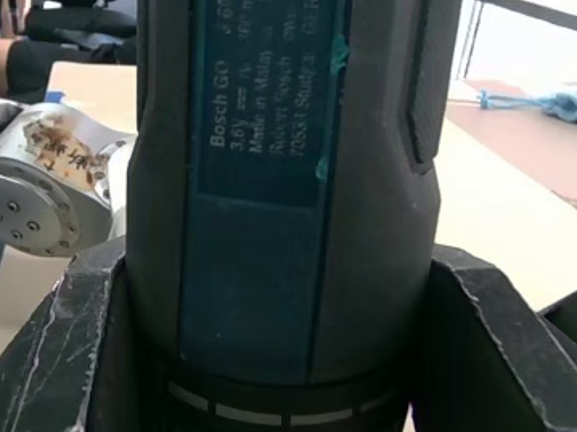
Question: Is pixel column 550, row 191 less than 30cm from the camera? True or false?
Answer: False

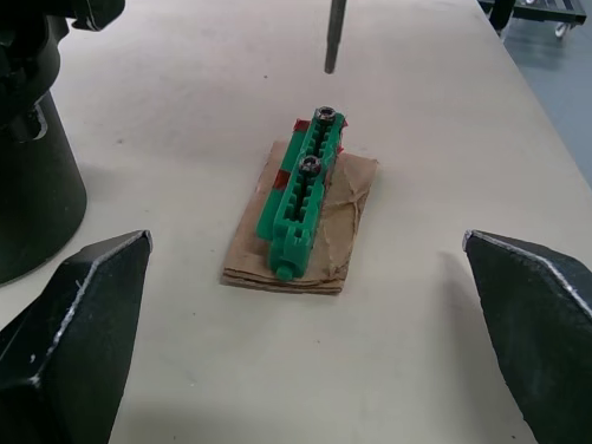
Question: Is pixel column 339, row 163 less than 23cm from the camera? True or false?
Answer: True

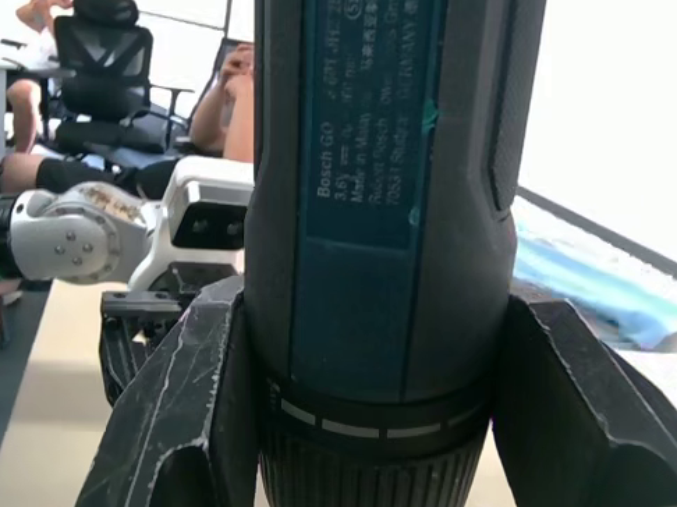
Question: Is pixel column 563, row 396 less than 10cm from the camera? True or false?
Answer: True

